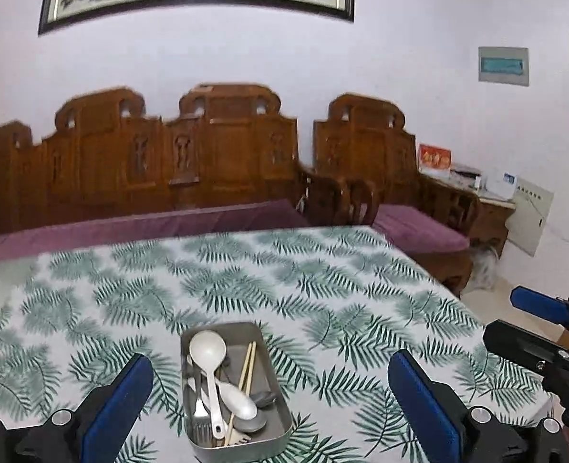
What's the depth of point (262, 295) in this frame? -> 597 mm.
distance from point (135, 82) to point (164, 409)? -> 1515 mm.
How much distance separates the camera from point (164, 409)? -> 321 mm.
From the viewpoint of this shot, is point (283, 365) under 940 mm away? Yes or no? -> Yes.
Need the closer of point (247, 380) and point (287, 81) to the camera. -> Point (247, 380).
Depth estimate for point (135, 82), please. -> 1247 mm.
What is the depth value of point (102, 86)? -> 1194 mm.
How far apart, point to point, are point (287, 81) and point (262, 295)? -> 1298 mm.
